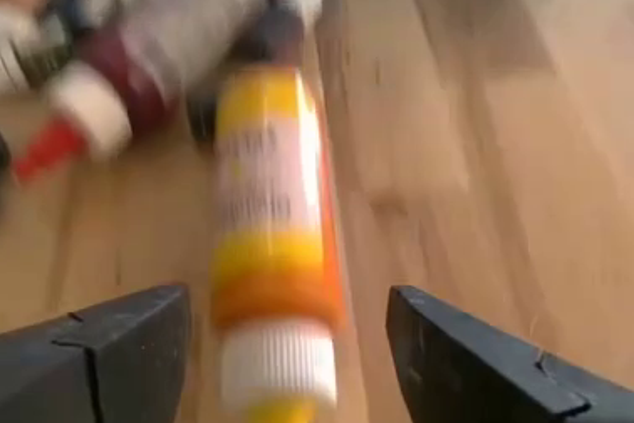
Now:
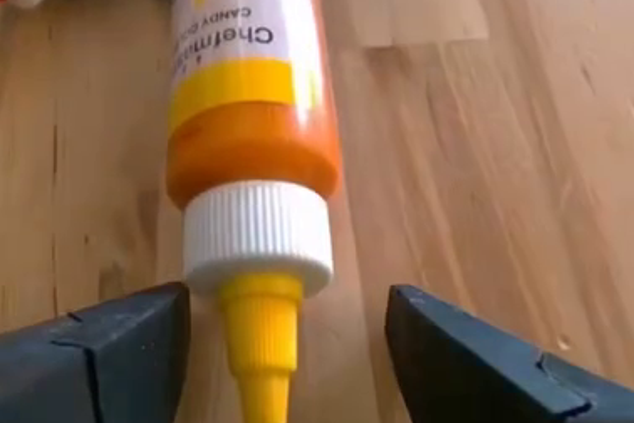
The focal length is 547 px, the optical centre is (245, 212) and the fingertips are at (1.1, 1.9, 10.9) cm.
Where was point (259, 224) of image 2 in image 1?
[279, 360]
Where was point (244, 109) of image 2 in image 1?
[272, 264]
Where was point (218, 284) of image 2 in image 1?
[249, 408]
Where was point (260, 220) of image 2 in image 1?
[281, 357]
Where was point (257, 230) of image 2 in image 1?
[278, 365]
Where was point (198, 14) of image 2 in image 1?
[236, 183]
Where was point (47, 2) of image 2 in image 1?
[114, 157]
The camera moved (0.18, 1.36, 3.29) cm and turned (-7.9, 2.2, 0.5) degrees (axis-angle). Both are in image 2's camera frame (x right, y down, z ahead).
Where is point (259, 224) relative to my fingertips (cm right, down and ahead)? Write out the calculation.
Same point in image 1: (279, 360)
Lens distortion: small
Corrected for the turn = (279, 360) rotated by (7.9, -2.2, -0.5) degrees = (258, 281)
Parallax in y = 281 - 224 = 57 px
Pixels from centre = 281 - 212 = 69 px
Depth = (focal length · move down - pixels from centre · move ahead) / parallax = (547 · 1.36 - 69 · 3.29) / 57 = (743.92 - 227.01) / 57 = 516.91 / 57 = 9.1 cm
Right of the camera = (x - centre x) · depth / focal length = (259 - 245) · 9.1 / 547 = 0.2 cm
Down from the camera = (y - centre y) · depth / focal length = (224 - 212) · 9.1 / 547 = 0.2 cm
Offset = (right, down, depth) - fingertips = (0.2, 0.2, 9.1) - (1.1, 1.9, 10.9) = (-0.9, -1.7, -1.8) cm
If I closed now, would that point be between the fingertips? no
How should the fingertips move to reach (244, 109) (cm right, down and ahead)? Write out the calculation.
Same point in image 1: (272, 264)
Lens distortion: small
Corrected for the turn = (272, 264) rotated by (7.9, -2.2, -0.5) degrees = (251, 188)
Parallax in y = 188 - 109 = 79 px
Pixels from centre = 188 - 212 = -24 px
Depth = (focal length · move down - pixels from centre · move ahead) / parallax = (547 · 1.36 - (-24) · 3.29) / 79 = (743.92 - (-78.96)) / 79 = 822.88 / 79 = 10.4 cm
Right of the camera = (x - centre x) · depth / focal length = (244 - 245) · 10.4 / 547 = 0.0 cm
Down from the camera = (y - centre y) · depth / focal length = (109 - 212) · 10.4 / 547 = -2.0 cm
Offset = (right, down, depth) - fingertips = (0.0, -2.0, 10.4) - (1.1, 1.9, 10.9) = (-1.1, -3.9, -0.5) cm
If I closed now, would that point be between the fingertips? no
